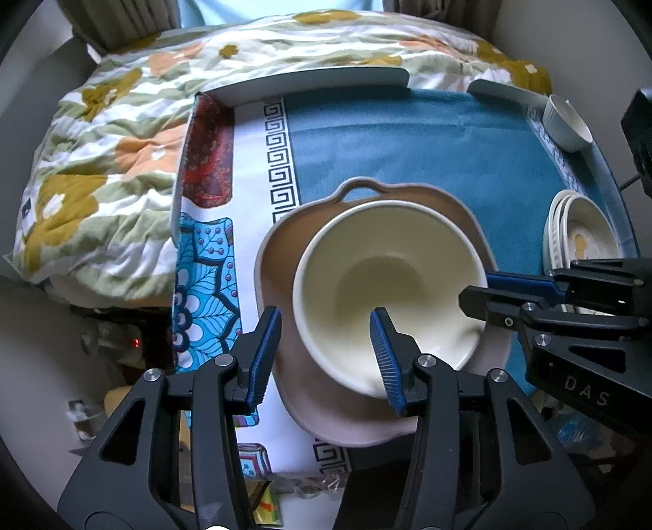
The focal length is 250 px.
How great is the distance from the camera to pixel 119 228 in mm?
374

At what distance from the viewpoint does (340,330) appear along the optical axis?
147 mm

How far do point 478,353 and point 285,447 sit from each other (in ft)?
0.529

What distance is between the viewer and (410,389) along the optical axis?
0.224 feet

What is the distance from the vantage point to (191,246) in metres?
0.201

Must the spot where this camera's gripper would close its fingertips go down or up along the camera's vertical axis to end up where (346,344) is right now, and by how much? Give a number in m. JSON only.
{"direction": "down", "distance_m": 0.021}

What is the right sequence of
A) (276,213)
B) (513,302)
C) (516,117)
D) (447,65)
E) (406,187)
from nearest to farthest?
(513,302), (406,187), (276,213), (516,117), (447,65)

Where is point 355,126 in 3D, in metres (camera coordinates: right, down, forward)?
(0.033, -0.142, 0.263)

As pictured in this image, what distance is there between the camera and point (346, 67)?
251 millimetres

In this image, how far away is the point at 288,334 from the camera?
13.9 centimetres

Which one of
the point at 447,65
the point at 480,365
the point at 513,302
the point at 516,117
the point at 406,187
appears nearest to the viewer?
the point at 513,302

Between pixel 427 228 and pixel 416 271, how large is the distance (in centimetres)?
3.0

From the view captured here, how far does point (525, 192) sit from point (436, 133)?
0.459 feet

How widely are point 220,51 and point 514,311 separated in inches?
38.53

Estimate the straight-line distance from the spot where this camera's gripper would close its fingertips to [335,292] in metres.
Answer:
0.025

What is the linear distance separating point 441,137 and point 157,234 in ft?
1.630

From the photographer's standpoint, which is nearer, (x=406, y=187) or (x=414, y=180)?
(x=406, y=187)

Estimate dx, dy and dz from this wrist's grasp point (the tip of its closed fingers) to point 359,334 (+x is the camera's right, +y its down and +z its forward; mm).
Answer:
(20, 18, 19)

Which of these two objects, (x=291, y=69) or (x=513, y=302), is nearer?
(x=513, y=302)

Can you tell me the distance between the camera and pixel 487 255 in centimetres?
13.7

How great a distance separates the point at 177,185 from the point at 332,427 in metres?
0.225

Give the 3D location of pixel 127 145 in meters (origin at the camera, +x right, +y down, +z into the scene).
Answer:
(-0.534, -0.281, 0.467)

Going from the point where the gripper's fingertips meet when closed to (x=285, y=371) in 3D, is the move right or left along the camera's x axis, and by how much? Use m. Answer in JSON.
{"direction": "left", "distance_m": 0.023}

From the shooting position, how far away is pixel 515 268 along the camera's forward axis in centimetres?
20.7

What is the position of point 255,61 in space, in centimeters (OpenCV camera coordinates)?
(-22.5, -59.6, 60.3)

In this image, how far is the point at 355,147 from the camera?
0.825 feet

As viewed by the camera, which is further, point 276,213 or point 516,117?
point 516,117
